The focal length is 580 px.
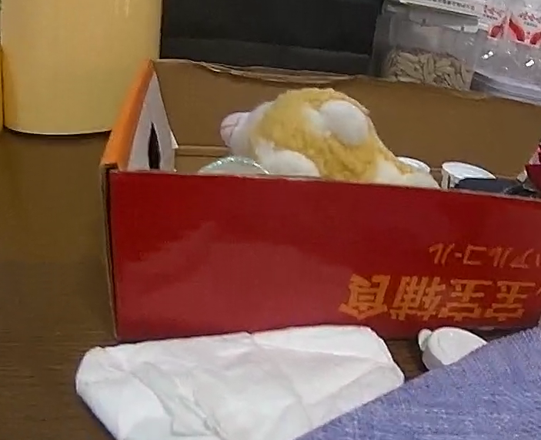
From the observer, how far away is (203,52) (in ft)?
1.886

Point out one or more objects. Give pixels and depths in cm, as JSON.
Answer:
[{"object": "red box", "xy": [412, 273], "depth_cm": 21.4}]

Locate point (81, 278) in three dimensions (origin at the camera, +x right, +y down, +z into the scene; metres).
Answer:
(-0.087, 0.025, 0.256)

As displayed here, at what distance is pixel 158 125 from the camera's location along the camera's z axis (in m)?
0.336

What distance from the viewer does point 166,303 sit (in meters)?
0.207

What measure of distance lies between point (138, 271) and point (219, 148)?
0.227m

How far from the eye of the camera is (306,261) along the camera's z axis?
205mm

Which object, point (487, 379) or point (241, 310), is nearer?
point (487, 379)

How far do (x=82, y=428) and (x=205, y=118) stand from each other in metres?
0.272

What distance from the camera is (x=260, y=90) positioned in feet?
1.320

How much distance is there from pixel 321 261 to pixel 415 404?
64mm

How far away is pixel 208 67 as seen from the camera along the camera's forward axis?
38.8 centimetres

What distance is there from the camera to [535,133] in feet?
1.449

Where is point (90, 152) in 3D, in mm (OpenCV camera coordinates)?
(-133, -53, 414)

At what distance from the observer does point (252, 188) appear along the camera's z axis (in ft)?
0.619

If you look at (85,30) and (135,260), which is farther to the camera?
(85,30)

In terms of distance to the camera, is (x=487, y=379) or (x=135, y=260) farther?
(x=135, y=260)

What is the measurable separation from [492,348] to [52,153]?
13.46 inches
